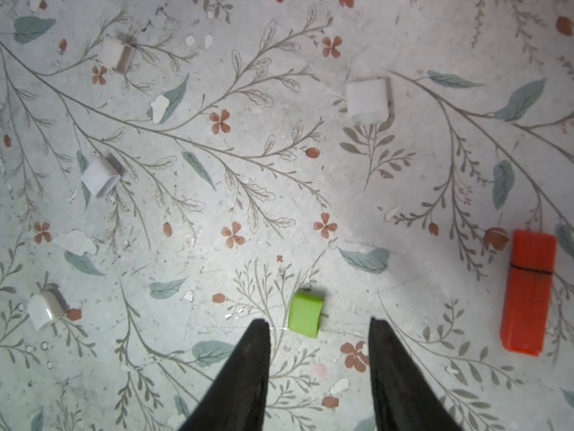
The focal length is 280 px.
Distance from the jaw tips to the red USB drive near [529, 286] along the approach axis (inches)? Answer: 1.5
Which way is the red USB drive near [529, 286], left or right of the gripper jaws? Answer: right
